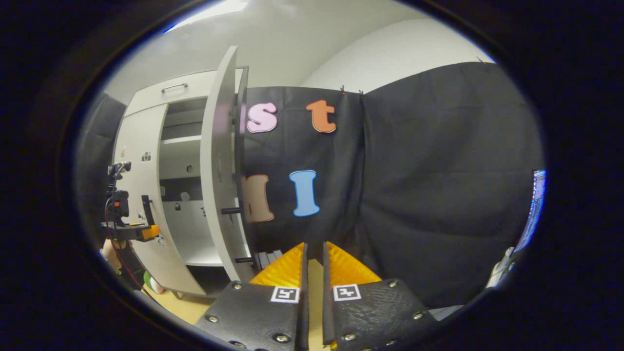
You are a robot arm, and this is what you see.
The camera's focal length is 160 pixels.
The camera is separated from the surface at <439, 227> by 0.541 meters.
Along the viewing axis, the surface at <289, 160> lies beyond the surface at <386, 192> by 0.163 meters.
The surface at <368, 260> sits 0.980 meters from the camera.
